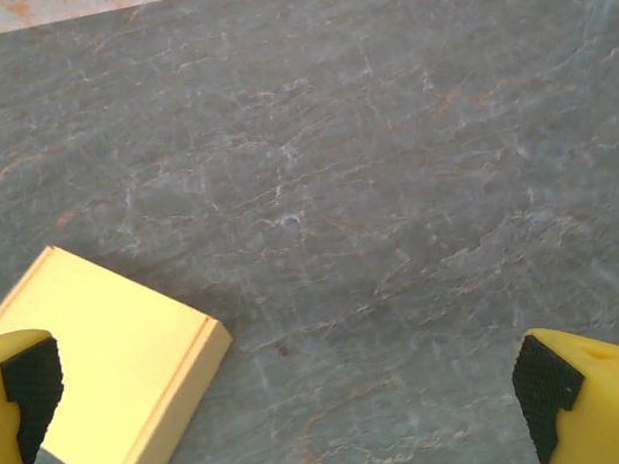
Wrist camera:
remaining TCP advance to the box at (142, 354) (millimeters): 134
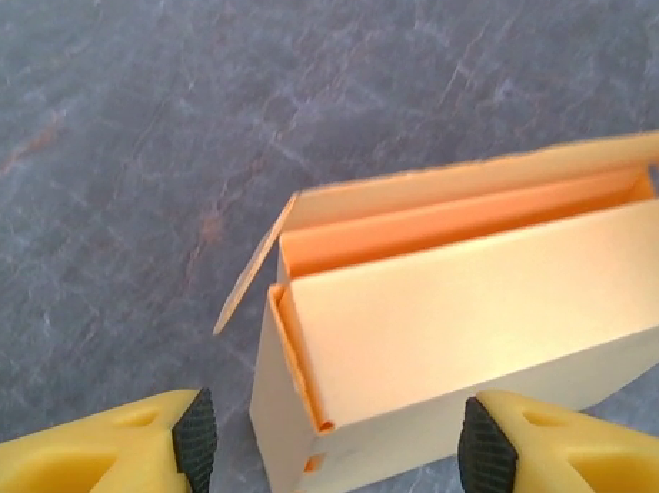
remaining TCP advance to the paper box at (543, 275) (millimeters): 69
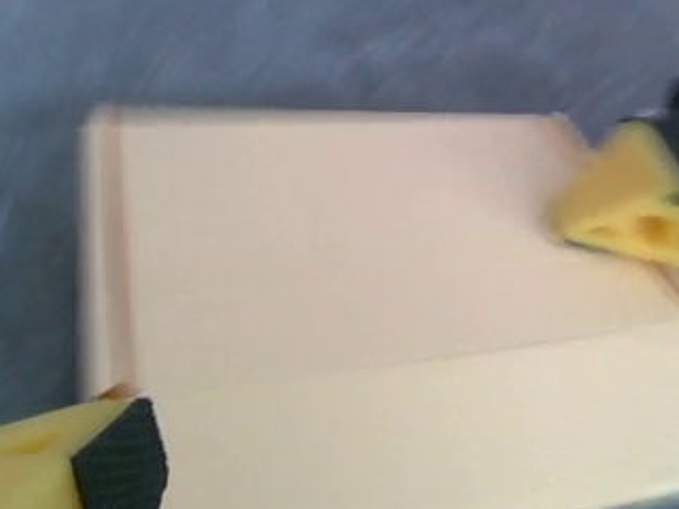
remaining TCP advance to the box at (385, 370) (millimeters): 76
